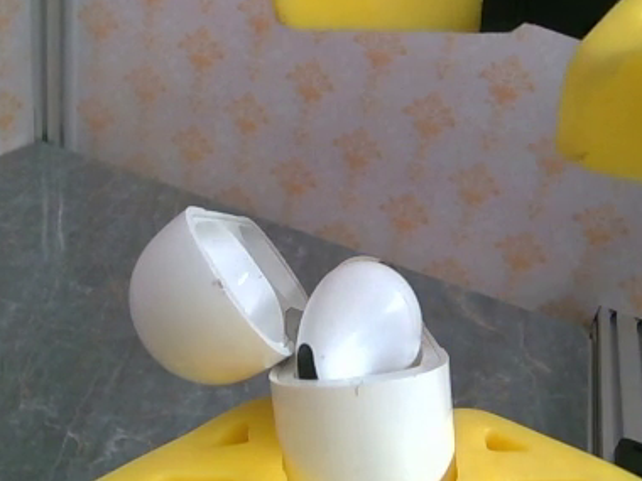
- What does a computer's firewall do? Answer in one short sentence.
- It filters network traffic to block unwanted connections.
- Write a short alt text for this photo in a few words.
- Open white rounded container near yellow gripper parts
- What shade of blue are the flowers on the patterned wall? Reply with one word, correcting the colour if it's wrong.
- Orange
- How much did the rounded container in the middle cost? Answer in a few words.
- Can't tell from the photo
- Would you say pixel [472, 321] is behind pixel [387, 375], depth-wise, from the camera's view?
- yes
